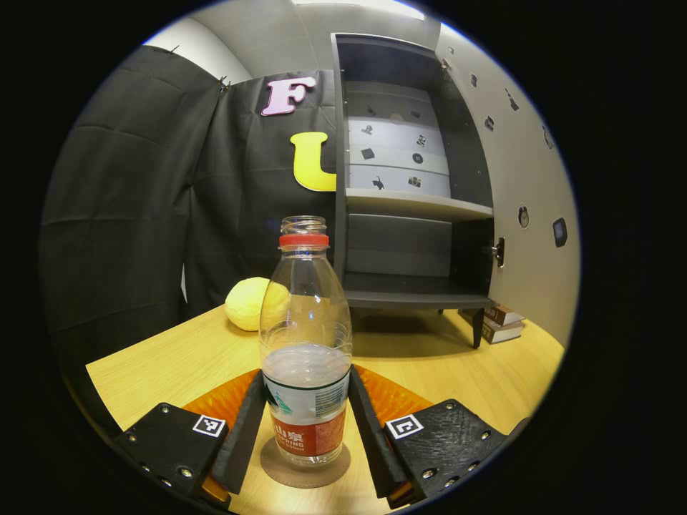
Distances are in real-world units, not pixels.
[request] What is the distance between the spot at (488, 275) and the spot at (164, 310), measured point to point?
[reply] approx. 125.9 centimeters
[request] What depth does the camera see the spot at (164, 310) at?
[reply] approx. 80.7 centimeters
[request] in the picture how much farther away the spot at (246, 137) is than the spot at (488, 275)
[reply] approx. 45.5 centimeters
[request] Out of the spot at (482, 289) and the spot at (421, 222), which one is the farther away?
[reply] the spot at (421, 222)
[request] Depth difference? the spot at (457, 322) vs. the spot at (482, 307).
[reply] approx. 21.7 centimeters
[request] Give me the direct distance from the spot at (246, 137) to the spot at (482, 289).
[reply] approx. 117.6 centimeters
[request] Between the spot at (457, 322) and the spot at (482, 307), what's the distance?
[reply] approx. 25.2 centimeters
